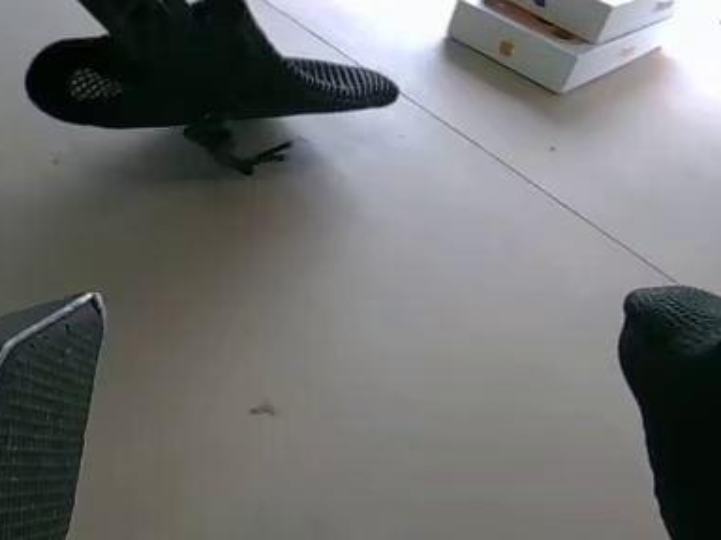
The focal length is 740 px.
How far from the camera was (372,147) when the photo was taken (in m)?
0.368

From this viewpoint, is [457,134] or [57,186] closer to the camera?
[57,186]

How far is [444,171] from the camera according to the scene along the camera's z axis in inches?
14.43

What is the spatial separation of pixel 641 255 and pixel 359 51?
0.668 ft

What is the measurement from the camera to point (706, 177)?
0.432 metres

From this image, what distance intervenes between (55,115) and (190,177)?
0.196 ft

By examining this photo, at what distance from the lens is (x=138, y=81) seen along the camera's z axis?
0.283 m

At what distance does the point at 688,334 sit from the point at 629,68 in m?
0.494

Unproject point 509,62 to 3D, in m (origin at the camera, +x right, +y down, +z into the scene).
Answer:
(0.094, -0.132, 0.479)

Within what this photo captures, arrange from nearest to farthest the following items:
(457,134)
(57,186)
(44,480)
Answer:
(44,480) → (57,186) → (457,134)

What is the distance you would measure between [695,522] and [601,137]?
1.252 feet

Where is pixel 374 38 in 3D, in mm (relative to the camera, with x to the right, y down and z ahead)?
(8, -145, 466)

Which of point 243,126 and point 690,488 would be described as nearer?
point 690,488

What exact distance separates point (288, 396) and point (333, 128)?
0.176m

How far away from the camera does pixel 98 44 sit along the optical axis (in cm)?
27.4

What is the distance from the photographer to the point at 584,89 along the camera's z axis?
1.596ft

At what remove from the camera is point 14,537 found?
6.7cm

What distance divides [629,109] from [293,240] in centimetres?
27.9

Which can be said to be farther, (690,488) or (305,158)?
(305,158)

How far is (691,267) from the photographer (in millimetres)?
358

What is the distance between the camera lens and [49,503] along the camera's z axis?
0.250 ft

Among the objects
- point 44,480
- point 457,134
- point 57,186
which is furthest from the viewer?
point 457,134

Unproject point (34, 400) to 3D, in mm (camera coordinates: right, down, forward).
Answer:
(-34, 13, 74)
